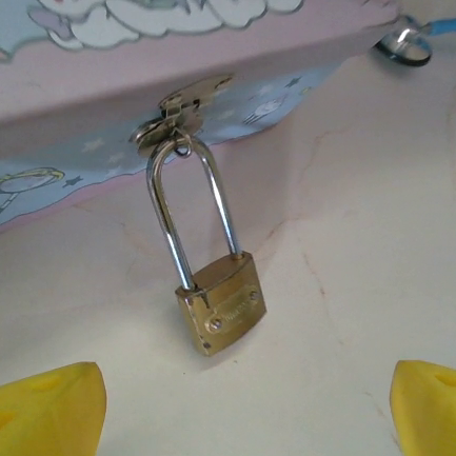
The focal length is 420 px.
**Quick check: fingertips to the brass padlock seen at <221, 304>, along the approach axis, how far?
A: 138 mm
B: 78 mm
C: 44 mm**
C

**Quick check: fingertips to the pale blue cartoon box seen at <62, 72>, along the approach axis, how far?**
11 mm

